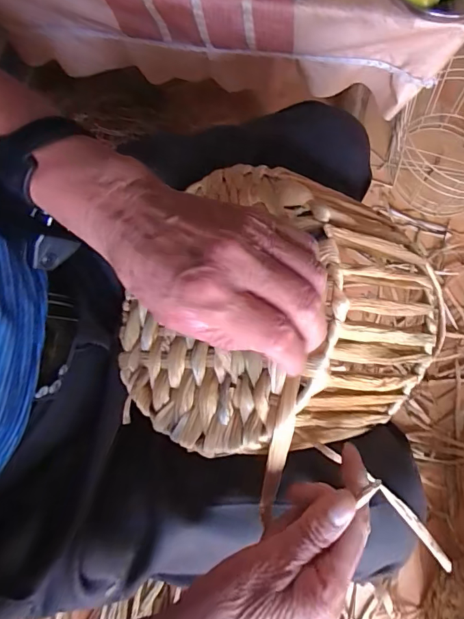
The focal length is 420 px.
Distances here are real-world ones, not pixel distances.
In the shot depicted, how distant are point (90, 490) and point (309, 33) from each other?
0.578 meters

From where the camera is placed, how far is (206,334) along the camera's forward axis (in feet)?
0.915

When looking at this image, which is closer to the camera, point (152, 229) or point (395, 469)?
point (152, 229)

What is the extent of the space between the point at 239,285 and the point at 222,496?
23.2 cm

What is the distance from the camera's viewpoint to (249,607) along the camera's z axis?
271 mm

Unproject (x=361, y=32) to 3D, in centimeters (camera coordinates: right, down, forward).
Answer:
(17.4, -37.6, 49.0)

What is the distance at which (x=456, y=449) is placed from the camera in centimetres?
77.4

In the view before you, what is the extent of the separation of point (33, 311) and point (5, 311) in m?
0.019

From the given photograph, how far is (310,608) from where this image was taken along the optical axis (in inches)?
10.60

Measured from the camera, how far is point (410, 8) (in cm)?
43.1

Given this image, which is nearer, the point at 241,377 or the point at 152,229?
the point at 152,229

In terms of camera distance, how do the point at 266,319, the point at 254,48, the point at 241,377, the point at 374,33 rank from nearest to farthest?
the point at 266,319
the point at 241,377
the point at 374,33
the point at 254,48

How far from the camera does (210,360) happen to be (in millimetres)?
351

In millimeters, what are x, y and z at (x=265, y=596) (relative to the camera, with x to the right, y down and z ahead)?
(24, 158, 271)

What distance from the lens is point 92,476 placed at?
0.421 metres

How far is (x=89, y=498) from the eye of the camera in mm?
419

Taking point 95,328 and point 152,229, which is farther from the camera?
point 95,328

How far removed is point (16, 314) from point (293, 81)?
0.538m

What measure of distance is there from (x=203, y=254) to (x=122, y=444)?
0.827 ft

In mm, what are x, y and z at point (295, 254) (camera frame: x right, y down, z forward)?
(40, -35, 246)

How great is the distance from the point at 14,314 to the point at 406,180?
726 millimetres

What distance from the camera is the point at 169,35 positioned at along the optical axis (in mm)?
584

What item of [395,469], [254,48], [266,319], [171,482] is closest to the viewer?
[266,319]
